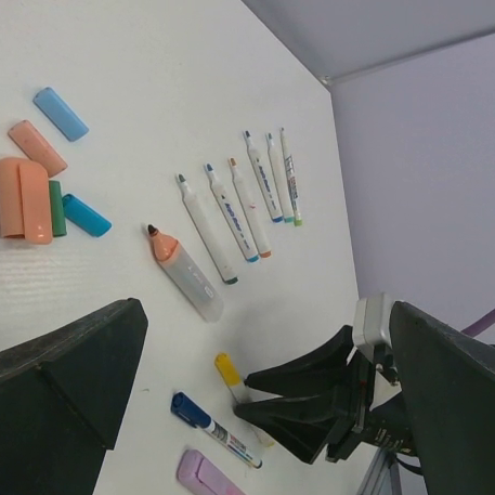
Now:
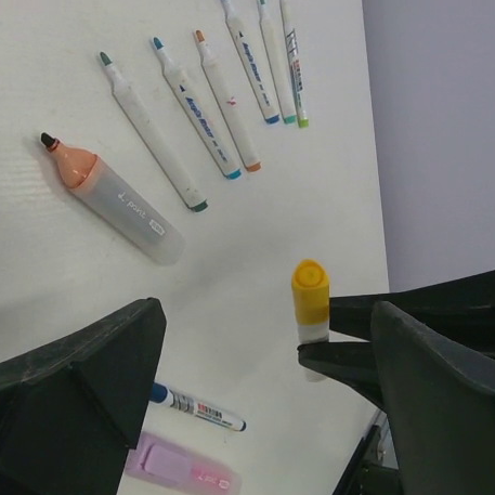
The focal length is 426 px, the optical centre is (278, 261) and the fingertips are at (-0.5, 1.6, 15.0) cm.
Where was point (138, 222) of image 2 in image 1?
[197, 288]
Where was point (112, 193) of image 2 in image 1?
[184, 266]
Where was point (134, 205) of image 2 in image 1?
[197, 275]
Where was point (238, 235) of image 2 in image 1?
[256, 304]
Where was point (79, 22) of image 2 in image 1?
[167, 156]
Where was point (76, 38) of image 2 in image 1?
[165, 165]
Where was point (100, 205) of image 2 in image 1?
[176, 274]
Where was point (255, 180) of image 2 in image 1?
[265, 264]
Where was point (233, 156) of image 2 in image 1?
[253, 245]
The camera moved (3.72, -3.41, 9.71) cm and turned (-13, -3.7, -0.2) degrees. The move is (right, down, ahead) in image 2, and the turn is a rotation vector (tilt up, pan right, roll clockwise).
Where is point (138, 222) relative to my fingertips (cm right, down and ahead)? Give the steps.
In image 1: (197, 288)
Lens distortion: small
With the camera's turn undone = (197, 288) rotated by (13, 3.7, 0.2) degrees = (225, 191)
Disparity in x = 225 - 138 = 87 px
Pixels from centre = 225 - 278 = -53 px
Depth = (focal length · move right - pixels from centre · move ahead) / disparity = (426 · 3.72 - (-53) · 9.71) / 87 = (1584.72 - (-514.63)) / 87 = 2099.35 / 87 = 24.1 cm
Right of the camera = (x - centre x) · depth / focal length = (138 - 278) · 24.1 / 426 = -7.9 cm
Down from the camera = (y - centre y) · depth / focal length = (222 - 261) · 24.1 / 426 = -2.2 cm
Offset = (right, down, depth) - fingertips = (-7.9, -2.2, 24.1) - (-0.5, 1.6, 15.0) = (-7.4, -3.8, 9.1) cm
Would closing now pinch that exact spot? no
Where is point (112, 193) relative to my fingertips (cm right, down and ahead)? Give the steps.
In image 1: (184, 266)
Lens distortion: small
With the camera's turn undone = (184, 266) rotated by (13, 3.7, 0.2) degrees = (211, 168)
Disparity in x = 211 - 112 = 99 px
Pixels from centre = 211 - 278 = -67 px
Depth = (focal length · move right - pixels from centre · move ahead) / disparity = (426 · 3.72 - (-67) · 9.71) / 99 = (1584.72 - (-650.57)) / 99 = 2235.29 / 99 = 22.6 cm
Right of the camera = (x - centre x) · depth / focal length = (112 - 278) · 22.6 / 426 = -8.8 cm
Down from the camera = (y - centre y) · depth / focal length = (193 - 261) · 22.6 / 426 = -3.6 cm
Offset = (right, down, depth) - fingertips = (-8.8, -3.6, 22.6) - (-0.5, 1.6, 15.0) = (-8.3, -5.2, 7.6) cm
Would closing now pinch that exact spot? no
